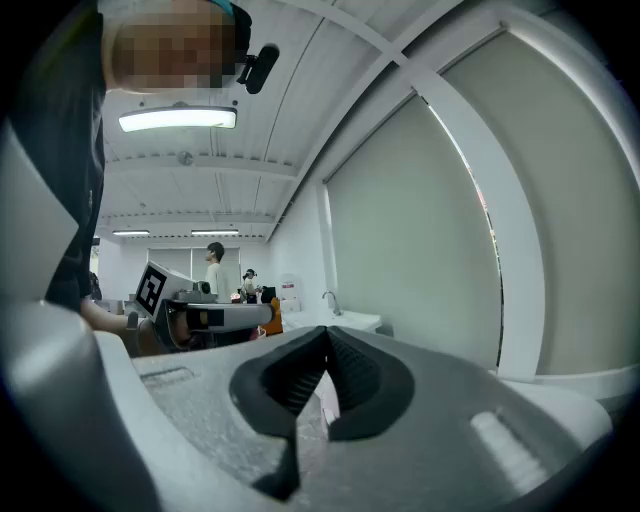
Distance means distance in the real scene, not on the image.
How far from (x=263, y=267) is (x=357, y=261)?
387.3cm

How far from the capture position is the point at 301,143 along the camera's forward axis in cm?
181.6

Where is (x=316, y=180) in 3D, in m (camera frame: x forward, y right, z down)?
(2.145, -0.091, -1.059)

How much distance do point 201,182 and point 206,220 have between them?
122.5cm

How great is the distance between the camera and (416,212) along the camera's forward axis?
1027 mm

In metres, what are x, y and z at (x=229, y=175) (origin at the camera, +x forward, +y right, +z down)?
(2.152, -1.560, -1.270)

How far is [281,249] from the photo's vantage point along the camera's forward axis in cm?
355.2

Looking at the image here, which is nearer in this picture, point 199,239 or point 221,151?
point 221,151

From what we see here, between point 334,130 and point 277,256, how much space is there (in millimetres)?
3090

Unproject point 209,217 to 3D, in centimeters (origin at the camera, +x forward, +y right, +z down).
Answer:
(308.6, -270.1, -80.5)

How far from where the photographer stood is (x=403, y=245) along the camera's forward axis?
1.131 m

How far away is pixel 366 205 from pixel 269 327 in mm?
2509

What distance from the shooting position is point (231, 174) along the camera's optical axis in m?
2.138

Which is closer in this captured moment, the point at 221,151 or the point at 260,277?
the point at 221,151

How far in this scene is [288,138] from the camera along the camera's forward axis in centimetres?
169.9

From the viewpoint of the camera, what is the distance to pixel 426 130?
33.98 inches

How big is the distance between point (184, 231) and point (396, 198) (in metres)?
5.284

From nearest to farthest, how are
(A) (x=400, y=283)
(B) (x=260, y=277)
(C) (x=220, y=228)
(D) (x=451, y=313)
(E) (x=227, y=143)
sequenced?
(D) (x=451, y=313) → (A) (x=400, y=283) → (E) (x=227, y=143) → (C) (x=220, y=228) → (B) (x=260, y=277)

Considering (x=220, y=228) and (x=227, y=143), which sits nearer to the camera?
(x=227, y=143)

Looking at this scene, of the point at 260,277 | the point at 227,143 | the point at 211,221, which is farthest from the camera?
the point at 260,277

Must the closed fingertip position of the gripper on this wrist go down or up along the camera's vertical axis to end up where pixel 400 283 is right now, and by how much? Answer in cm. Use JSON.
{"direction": "down", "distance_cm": 21.2}

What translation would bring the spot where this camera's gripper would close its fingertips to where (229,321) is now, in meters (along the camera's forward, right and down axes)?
(0.047, -0.103, 0.031)

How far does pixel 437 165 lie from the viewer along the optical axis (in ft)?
2.786

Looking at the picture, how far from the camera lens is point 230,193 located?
8.526 feet

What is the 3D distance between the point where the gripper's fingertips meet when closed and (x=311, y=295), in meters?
2.153

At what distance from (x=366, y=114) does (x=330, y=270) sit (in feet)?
5.905

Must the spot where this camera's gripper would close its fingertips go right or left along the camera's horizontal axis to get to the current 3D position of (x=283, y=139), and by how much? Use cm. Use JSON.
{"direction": "left", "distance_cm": 50.9}
